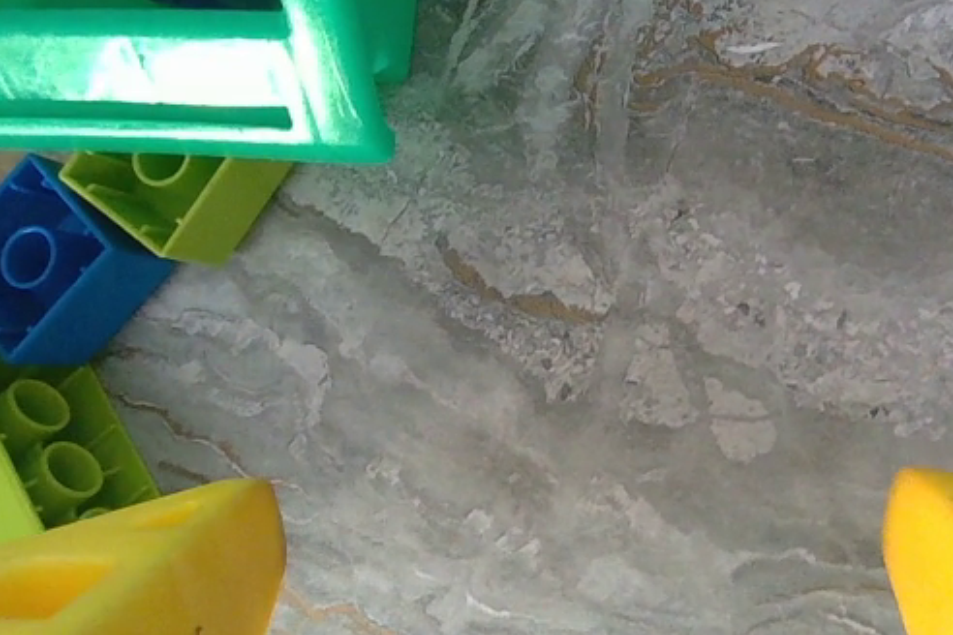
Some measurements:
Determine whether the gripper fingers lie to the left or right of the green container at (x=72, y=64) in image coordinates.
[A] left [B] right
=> B
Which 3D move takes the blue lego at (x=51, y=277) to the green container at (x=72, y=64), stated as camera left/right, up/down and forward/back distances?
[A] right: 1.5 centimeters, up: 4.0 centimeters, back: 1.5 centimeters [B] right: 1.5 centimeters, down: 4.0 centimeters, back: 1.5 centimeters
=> A
